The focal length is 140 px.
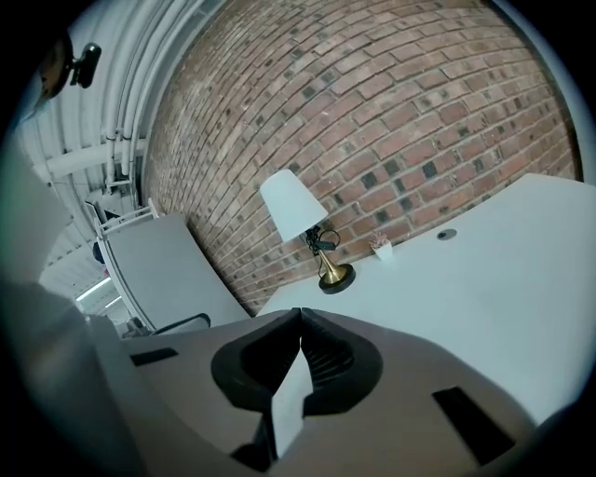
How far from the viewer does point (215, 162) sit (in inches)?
23.20

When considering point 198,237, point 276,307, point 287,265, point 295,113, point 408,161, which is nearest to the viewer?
point 408,161

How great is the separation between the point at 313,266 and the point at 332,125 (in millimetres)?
531

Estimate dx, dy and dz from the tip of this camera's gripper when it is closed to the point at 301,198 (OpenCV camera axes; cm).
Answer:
(1.0, -15.7, 25.1)

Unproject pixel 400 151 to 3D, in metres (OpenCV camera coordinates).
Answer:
(0.293, -0.253, 0.316)

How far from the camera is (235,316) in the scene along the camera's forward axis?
811 mm

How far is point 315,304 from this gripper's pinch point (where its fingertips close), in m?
0.365

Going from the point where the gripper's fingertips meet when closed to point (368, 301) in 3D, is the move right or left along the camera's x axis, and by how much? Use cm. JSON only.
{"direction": "right", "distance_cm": 17.6}

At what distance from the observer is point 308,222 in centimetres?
35.1

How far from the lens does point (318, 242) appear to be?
1.328 feet

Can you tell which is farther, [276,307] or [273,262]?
[273,262]

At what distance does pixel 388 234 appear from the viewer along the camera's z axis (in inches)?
16.62

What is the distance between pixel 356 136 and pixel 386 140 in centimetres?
8.9

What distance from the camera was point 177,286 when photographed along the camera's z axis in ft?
2.036

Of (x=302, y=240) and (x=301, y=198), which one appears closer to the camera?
(x=301, y=198)

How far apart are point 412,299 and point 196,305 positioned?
38.22 inches

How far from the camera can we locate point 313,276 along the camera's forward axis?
0.613 meters

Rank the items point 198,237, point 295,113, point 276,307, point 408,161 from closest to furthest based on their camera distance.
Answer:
point 408,161
point 295,113
point 276,307
point 198,237

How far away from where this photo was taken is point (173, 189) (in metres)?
0.853

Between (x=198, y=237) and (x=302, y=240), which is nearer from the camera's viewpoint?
(x=302, y=240)

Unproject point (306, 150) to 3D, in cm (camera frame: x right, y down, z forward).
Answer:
(2.3, -29.4, 42.3)

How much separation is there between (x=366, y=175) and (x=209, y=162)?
734 millimetres

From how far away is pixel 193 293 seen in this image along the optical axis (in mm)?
675

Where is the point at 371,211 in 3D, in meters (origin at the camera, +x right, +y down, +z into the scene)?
(0.229, -0.089, 0.420)

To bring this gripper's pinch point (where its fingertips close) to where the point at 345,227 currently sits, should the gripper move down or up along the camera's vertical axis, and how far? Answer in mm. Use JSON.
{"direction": "up", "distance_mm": 91}

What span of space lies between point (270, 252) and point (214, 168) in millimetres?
517

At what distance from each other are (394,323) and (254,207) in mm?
620
